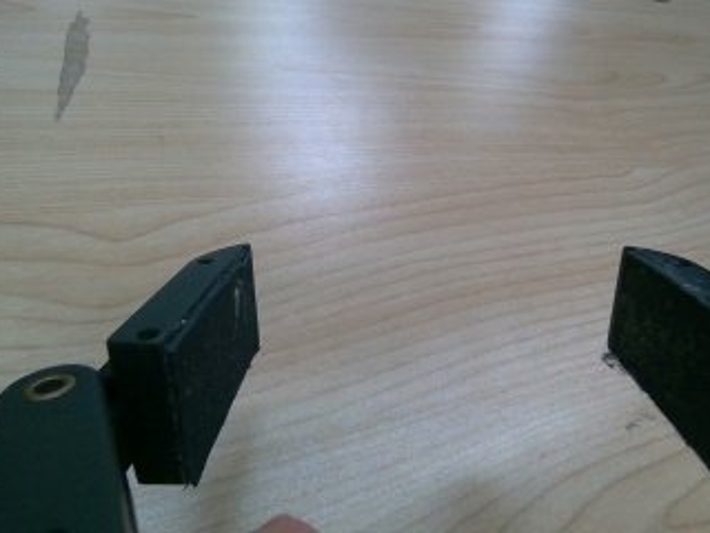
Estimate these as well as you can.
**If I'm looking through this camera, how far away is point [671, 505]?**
4.6 in.

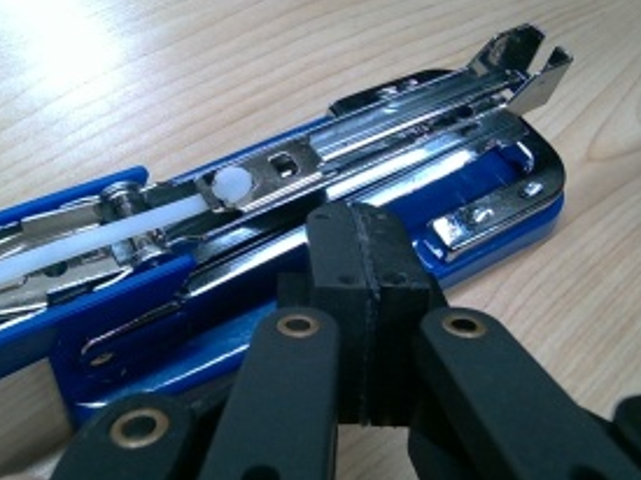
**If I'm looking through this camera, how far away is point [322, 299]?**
2.7 in.

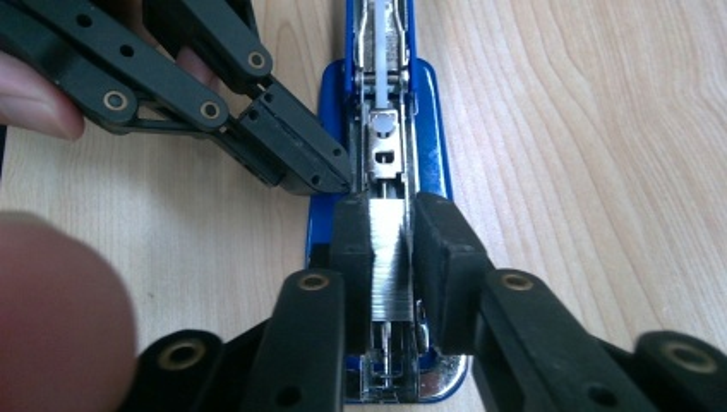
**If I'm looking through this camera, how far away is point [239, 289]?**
5.6 in.

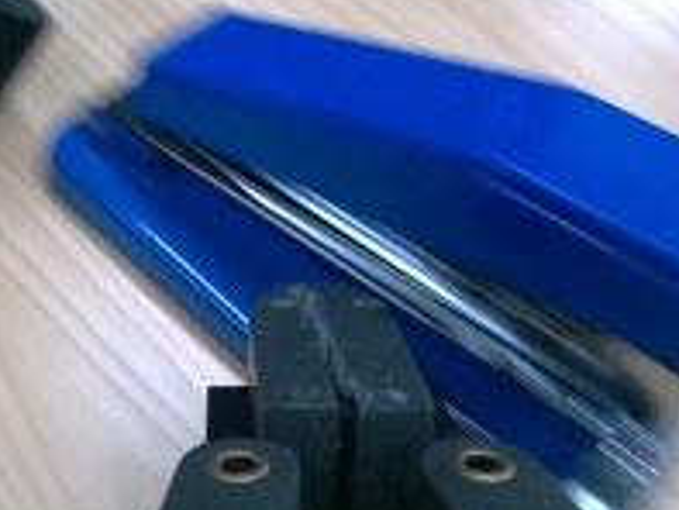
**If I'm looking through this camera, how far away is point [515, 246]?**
4.5 in.

